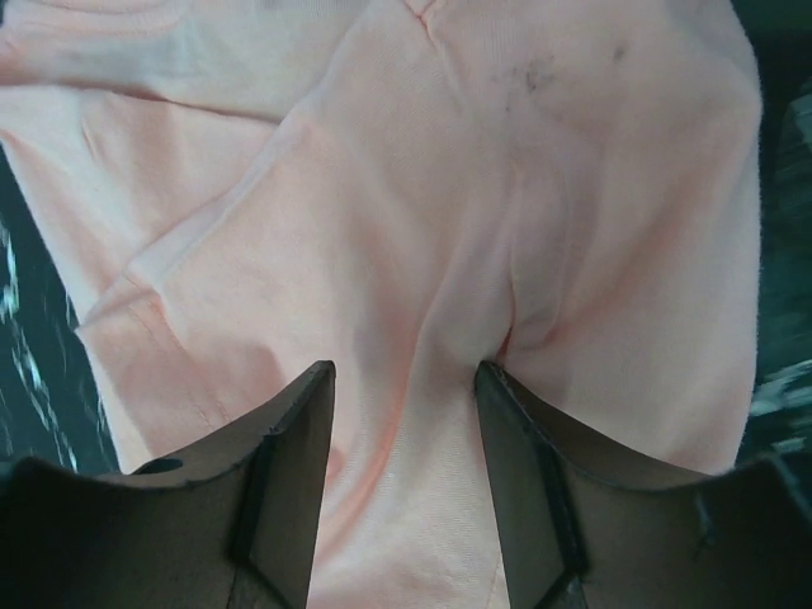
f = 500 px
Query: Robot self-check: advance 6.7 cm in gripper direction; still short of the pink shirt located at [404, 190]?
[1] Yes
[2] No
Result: [2]
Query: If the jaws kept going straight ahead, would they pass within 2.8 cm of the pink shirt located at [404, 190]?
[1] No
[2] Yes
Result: [1]
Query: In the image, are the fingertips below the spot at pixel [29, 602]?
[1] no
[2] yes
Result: [1]
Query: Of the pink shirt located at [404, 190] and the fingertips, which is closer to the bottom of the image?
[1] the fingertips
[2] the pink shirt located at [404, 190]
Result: [1]
